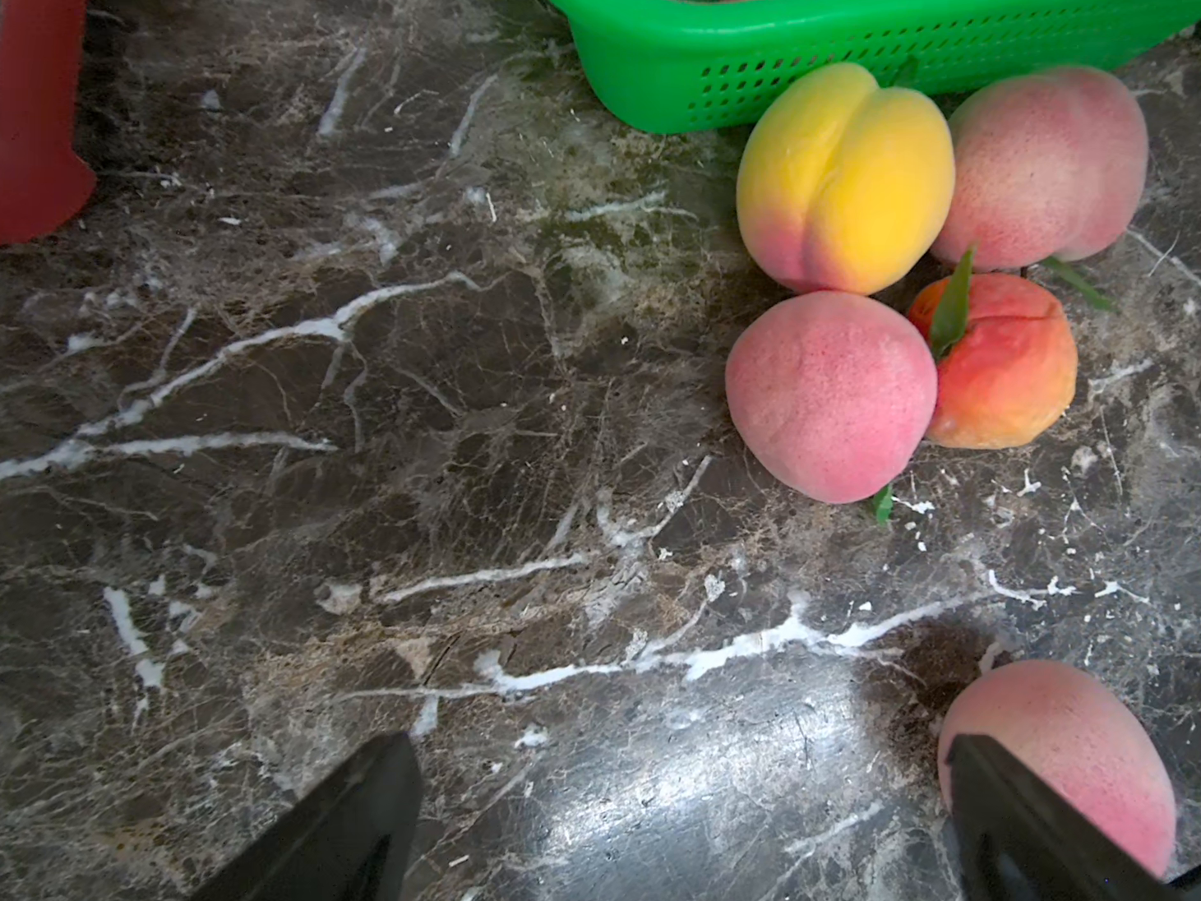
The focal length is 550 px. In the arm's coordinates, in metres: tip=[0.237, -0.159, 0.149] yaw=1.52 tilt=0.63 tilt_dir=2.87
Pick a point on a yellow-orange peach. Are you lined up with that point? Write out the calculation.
Yellow-orange peach: at (1006, 376)
Where the gripper would land if lowered straight down: (626, 625)
Error right in the image ≈ 0.137 m
Error up in the image ≈ 0.089 m
Image right, in the arm's axes = (cos(yaw), sin(yaw)) = (cos(1.52), sin(1.52)) = (0.051, 0.999)
Image up, in the arm's axes = (-sin(yaw), cos(yaw)) = (-0.999, 0.051)
Move = error right × image right + error up × image up = 0.137 × (0.051, 0.999) + 0.089 × (-0.999, 0.051) = (-0.082, 0.141) m
Target = tip + move = (0.237, -0.159) + (-0.082, 0.141) = (0.155, -0.018) m
Length of the move = √((-0.082)² + 0.141²) = 0.163 m
Lined up (within 0.02 m)? 0.163 ≥ 0.02, so no
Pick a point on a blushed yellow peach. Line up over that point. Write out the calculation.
Blushed yellow peach: at (847, 164)
Where the gripper would land if lowered straight down: (626, 625)
Error right in the image ≈ 0.072 m
Error up in the image ≈ 0.156 m
Image right, in the arm's axes = (cos(yaw), sin(yaw)) = (cos(1.52), sin(1.52)) = (0.051, 0.999)
Image up, in the arm's axes = (-sin(yaw), cos(yaw)) = (-0.999, 0.051)
Move = error right × image right + error up × image up = 0.072 × (0.051, 0.999) + 0.156 × (-0.999, 0.051) = (-0.152, 0.080) m
Target = tip + move = (0.237, -0.159) + (-0.152, 0.080) = (0.085, -0.079) m
Length of the move = √((-0.152)² + 0.080²) = 0.172 m
Lined up before the move (within 0.02 m)? 0.172 ≥ 0.02, so no
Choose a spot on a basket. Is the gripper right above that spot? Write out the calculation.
Basket: at (1060, 2)
Where the gripper would land if lowered straight down: (626, 625)
Error right in the image ≈ 0.140 m
Error up in the image ≈ 0.202 m
Image right, in the arm's axes = (cos(yaw), sin(yaw)) = (cos(1.52), sin(1.52)) = (0.051, 0.999)
Image up, in the arm's axes = (-sin(yaw), cos(yaw)) = (-0.999, 0.051)
Move = error right × image right + error up × image up = 0.140 × (0.051, 0.999) + 0.202 × (-0.999, 0.051) = (-0.195, 0.150) m
Target = tip + move = (0.237, -0.159) + (-0.195, 0.150) = (0.042, -0.009) m
Length of the move = √((-0.195)² + 0.150²) = 0.246 m
Lined up (within 0.02 m)? 0.246 ≥ 0.02, so no
